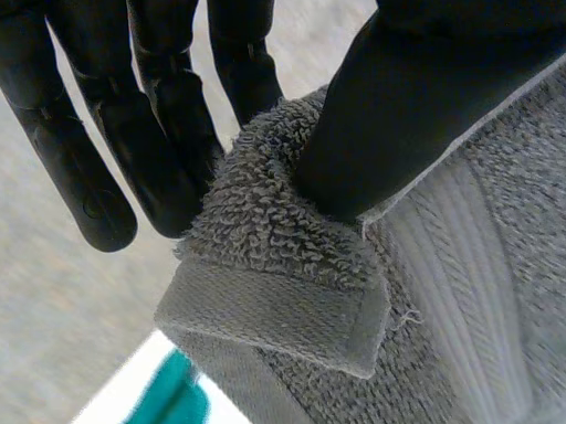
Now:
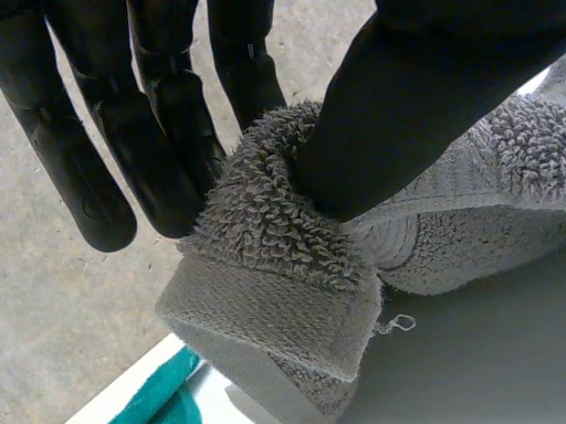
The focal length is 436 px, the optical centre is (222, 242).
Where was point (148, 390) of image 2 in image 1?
[160, 380]
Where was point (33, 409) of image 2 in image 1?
[38, 417]
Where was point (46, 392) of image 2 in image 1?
[49, 400]
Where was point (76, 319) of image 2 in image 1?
[69, 328]
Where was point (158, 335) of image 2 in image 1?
[146, 332]
